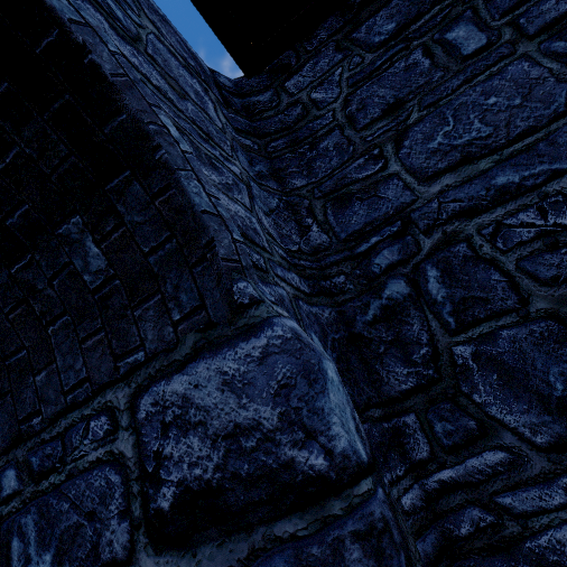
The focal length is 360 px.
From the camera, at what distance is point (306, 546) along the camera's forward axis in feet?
3.41

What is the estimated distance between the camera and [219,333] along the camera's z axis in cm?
137

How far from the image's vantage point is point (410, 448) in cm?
232

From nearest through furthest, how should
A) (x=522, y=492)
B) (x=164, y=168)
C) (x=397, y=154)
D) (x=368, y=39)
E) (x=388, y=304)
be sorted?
(x=164, y=168)
(x=522, y=492)
(x=388, y=304)
(x=397, y=154)
(x=368, y=39)

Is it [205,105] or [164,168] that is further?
[205,105]

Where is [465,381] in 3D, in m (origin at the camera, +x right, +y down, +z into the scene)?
(1.21, 0.65, 2.35)

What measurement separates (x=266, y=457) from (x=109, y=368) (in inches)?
33.0

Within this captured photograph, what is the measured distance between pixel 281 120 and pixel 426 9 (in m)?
1.59

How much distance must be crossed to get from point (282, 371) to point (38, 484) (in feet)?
4.21

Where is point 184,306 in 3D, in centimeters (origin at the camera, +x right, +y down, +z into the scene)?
(-40, 9, 146)

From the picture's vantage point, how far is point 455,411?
7.67ft

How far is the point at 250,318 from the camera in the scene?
1.35 metres

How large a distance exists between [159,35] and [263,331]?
2.63 metres

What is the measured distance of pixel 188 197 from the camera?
1480 millimetres

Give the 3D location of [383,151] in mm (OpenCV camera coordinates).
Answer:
(858, -1123, 3043)

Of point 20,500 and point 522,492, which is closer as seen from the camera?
point 20,500

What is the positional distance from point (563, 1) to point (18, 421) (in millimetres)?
4496

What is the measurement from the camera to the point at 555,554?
6.41ft

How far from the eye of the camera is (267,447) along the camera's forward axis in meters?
1.17

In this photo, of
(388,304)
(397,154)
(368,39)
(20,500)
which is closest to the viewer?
(20,500)

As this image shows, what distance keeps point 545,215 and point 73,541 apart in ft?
10.3

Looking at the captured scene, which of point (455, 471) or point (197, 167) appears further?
point (455, 471)

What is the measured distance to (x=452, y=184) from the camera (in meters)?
2.71
